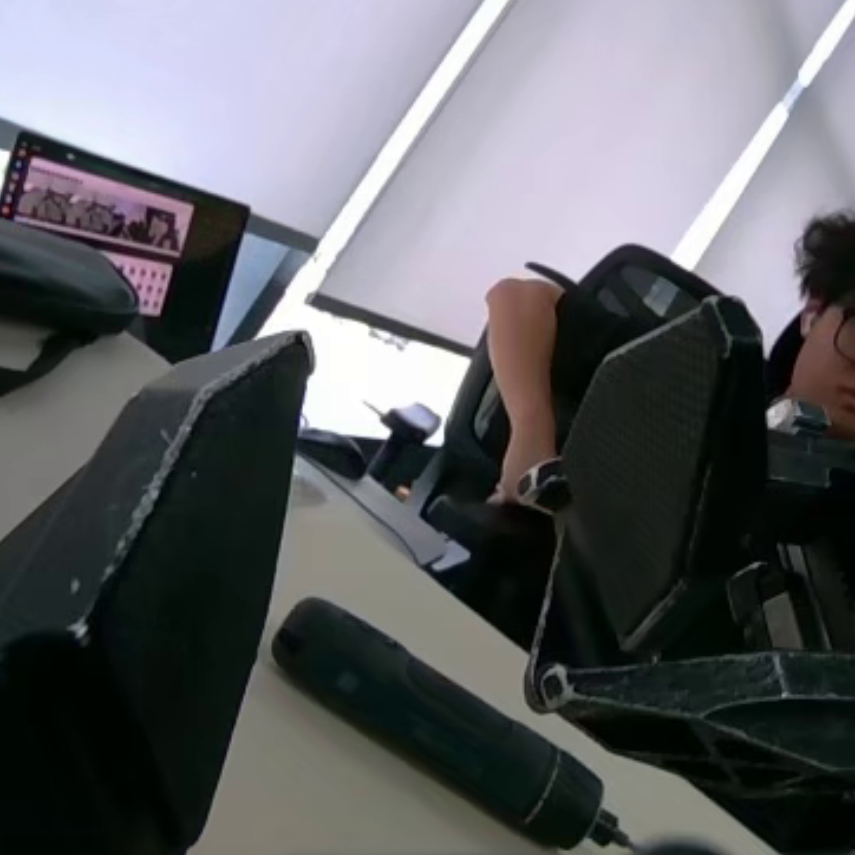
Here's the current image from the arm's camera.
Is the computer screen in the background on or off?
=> The screen is on and showing images.
What is the true length of the electric screwdriver located at (426, 721), not its size in pixels, in centimetres? Number only.
=> 19.9
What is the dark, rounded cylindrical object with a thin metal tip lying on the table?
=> An electric screwdriver
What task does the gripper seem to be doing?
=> Reaching for a tool on the table
